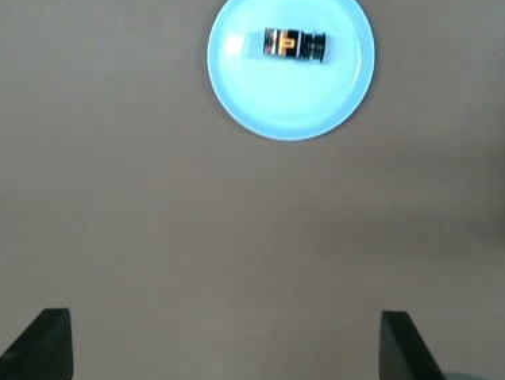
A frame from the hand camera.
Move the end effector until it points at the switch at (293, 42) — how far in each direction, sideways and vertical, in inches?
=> 1.8 to the right, 5.2 up
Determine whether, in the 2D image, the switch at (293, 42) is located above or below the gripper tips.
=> above
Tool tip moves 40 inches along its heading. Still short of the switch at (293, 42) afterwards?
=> no
